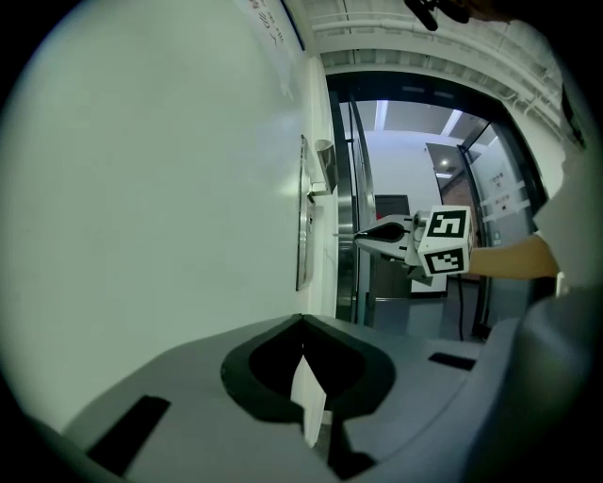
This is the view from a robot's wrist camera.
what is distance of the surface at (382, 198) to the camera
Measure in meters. 2.999
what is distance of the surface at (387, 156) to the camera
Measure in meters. 3.033
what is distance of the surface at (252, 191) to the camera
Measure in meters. 0.131
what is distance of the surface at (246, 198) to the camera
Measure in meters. 0.122
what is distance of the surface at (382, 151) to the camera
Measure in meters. 3.079
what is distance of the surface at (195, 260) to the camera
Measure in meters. 0.077
